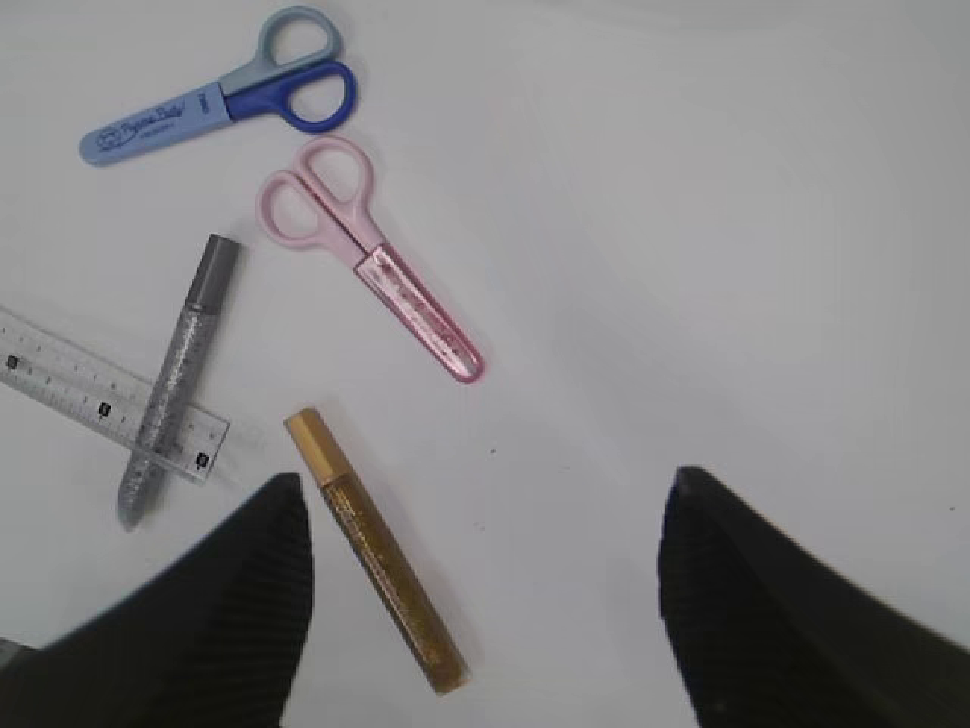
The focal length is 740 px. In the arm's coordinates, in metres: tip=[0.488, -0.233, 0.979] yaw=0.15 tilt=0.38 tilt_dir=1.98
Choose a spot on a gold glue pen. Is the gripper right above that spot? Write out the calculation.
Gold glue pen: pixel (366, 530)
Spot straight below the gripper: (520, 368)
Error right in the picture ~ -0.063 m
Error up in the picture ~ -0.065 m
Picture right, in the arm's axes = (cos(yaw), sin(yaw)) = (cos(0.15), sin(0.15)) = (0.989, 0.149)
Picture up, in the arm's axes = (-sin(yaw), cos(yaw)) = (-0.149, 0.989)
Move = error right * picture right + error up * picture up = -0.063 * (0.989, 0.149) + (-0.065) * (-0.149, 0.989) = (-0.053, -0.074) m
Target = tip + move = (0.488, -0.233) + (-0.053, -0.074) = (0.435, -0.307) m
Distance to move = sqrt((-0.053)**2 + (-0.074)**2) = 0.091 m
Lined up (within 0.02 m)? 0.091 >= 0.02, so no
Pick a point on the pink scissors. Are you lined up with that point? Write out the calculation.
Pink scissors: pixel (349, 234)
Spot straight below the gripper: (520, 368)
Error right in the picture ~ -0.073 m
Error up in the picture ~ 0.057 m
Picture right, in the arm's axes = (cos(yaw), sin(yaw)) = (cos(0.15), sin(0.15)) = (0.989, 0.149)
Picture up, in the arm's axes = (-sin(yaw), cos(yaw)) = (-0.149, 0.989)
Move = error right * picture right + error up * picture up = -0.073 * (0.989, 0.149) + 0.057 * (-0.149, 0.989) = (-0.081, 0.045) m
Target = tip + move = (0.488, -0.233) + (-0.081, 0.045) = (0.407, -0.188) m
Distance to move = sqrt((-0.081)**2 + 0.045**2) = 0.093 m
Lined up (within 0.02 m)? 0.093 >= 0.02, so no
